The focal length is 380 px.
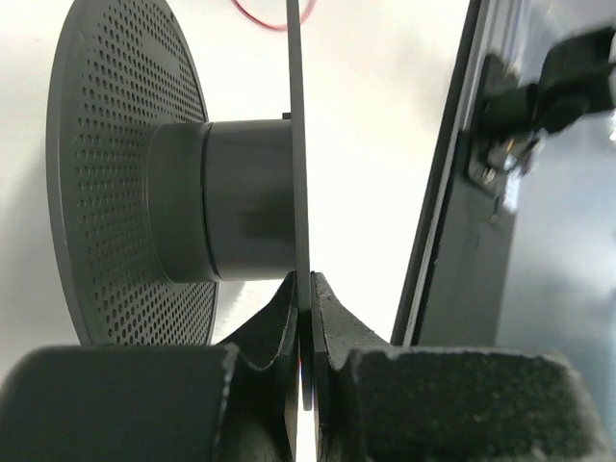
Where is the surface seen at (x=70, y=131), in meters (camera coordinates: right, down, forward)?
(-0.069, -0.030, 0.107)

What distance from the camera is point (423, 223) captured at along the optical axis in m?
0.429

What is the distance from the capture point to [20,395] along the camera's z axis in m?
0.031

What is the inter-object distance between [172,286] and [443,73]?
0.442 meters

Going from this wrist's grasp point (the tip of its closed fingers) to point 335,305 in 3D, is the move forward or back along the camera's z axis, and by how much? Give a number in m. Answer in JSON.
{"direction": "back", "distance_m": 0.044}

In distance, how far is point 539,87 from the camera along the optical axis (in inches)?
16.63

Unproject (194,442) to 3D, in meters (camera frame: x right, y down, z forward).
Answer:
(-0.009, 0.016, 0.029)

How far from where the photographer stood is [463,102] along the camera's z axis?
1.607 feet

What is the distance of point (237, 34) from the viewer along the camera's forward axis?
1.067ft

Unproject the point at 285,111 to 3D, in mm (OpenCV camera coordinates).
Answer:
(-23, -115, 344)

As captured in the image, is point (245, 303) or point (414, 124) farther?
point (414, 124)

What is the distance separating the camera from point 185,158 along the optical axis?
15.5cm

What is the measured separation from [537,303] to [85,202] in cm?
58.3

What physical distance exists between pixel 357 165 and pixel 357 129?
3.8 cm

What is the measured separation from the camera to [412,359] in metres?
0.033

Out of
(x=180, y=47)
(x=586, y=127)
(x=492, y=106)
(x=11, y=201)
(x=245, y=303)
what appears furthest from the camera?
(x=586, y=127)

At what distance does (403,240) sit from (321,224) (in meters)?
0.107

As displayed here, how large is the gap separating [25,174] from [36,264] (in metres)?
0.058

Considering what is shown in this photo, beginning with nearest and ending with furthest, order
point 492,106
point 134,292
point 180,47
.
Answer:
1. point 134,292
2. point 180,47
3. point 492,106

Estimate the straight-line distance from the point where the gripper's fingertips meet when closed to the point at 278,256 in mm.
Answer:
21

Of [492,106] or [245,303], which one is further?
[492,106]

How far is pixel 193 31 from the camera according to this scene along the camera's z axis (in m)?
0.304

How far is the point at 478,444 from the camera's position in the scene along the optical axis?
0.028 m

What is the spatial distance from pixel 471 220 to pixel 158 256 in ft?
1.343

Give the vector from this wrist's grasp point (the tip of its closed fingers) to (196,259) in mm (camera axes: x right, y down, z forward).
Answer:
(-46, -8, 11)

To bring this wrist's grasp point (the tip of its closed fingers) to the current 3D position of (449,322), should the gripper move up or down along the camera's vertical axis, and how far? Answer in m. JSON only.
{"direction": "down", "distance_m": 0.081}

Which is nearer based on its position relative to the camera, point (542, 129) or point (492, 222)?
point (542, 129)
